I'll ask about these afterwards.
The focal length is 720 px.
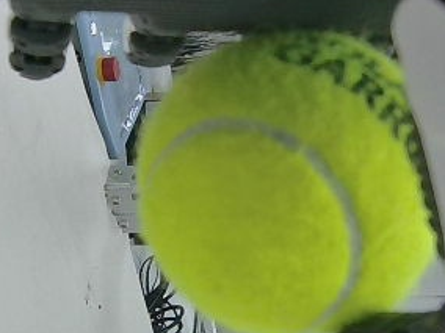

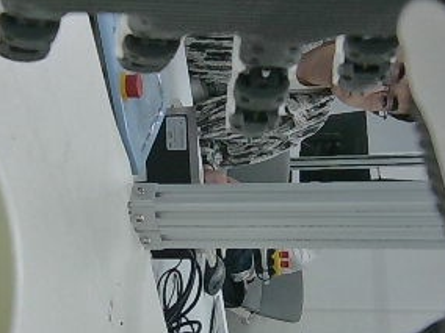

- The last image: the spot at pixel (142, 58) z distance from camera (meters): 0.217
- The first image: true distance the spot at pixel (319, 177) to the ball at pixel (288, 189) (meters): 0.006
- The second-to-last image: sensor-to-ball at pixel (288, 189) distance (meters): 0.128
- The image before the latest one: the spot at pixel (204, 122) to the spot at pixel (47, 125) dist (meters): 0.448
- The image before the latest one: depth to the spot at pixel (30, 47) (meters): 0.183
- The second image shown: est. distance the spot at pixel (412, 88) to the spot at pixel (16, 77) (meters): 0.362
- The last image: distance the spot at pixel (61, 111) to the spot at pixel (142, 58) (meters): 0.320
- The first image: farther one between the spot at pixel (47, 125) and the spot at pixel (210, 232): spot at pixel (47, 125)
